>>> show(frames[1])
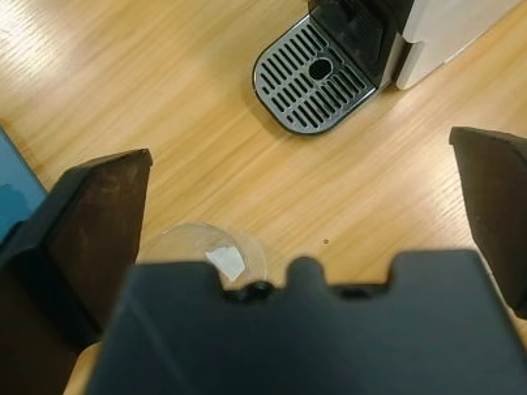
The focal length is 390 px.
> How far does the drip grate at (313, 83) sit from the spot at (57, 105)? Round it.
23 cm.
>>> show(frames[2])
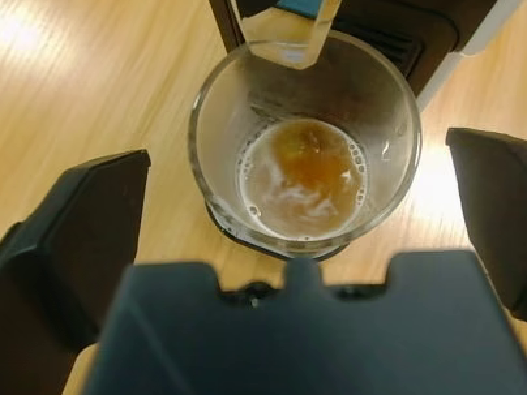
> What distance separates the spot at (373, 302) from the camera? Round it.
5 cm.
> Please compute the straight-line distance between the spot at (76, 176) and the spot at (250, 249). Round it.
13 cm.
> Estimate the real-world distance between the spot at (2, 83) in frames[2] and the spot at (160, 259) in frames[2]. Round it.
15 cm.
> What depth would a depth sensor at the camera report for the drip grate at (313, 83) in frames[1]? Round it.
30 cm.
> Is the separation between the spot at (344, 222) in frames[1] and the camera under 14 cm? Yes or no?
No.
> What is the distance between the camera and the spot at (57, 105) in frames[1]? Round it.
36 cm.
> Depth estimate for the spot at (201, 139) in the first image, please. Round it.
33 cm.
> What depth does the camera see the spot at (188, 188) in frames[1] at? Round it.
33 cm.
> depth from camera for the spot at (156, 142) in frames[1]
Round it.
34 cm.
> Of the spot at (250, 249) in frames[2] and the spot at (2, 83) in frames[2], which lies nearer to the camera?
The spot at (250, 249) in frames[2].
